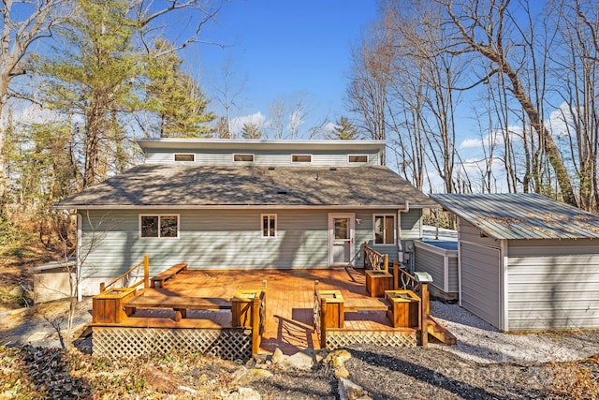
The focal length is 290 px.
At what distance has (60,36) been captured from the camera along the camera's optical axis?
13.3 meters

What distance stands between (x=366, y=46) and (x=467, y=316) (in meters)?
19.9

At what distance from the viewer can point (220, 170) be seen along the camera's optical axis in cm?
1281

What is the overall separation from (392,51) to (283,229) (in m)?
15.4

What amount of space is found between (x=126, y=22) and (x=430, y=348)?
56.5ft

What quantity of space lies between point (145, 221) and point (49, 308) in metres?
3.61

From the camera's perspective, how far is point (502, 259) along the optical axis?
6488 mm

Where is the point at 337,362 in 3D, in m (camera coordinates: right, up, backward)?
(0.59, -2.53, -4.51)

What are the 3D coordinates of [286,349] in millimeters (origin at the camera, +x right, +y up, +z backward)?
(-222, -2636, -5102)

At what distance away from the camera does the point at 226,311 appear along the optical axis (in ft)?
21.7

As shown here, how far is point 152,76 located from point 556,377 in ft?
59.3

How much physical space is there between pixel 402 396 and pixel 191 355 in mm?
3625

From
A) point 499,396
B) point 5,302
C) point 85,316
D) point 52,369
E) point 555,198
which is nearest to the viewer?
point 499,396

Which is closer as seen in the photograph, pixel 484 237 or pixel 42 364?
pixel 42 364

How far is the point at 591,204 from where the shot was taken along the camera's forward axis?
13594 millimetres

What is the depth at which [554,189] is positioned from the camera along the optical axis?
643 inches

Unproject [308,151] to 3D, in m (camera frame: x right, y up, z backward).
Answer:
(0.42, 2.29, -13.61)

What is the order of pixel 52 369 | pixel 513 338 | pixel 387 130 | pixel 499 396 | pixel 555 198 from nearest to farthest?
1. pixel 499 396
2. pixel 52 369
3. pixel 513 338
4. pixel 555 198
5. pixel 387 130

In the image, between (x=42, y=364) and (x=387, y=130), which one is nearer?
(x=42, y=364)

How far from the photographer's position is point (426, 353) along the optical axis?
5023 mm

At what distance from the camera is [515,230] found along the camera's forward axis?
6484 mm

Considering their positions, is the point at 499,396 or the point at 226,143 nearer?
the point at 499,396

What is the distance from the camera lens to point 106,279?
31.1 feet
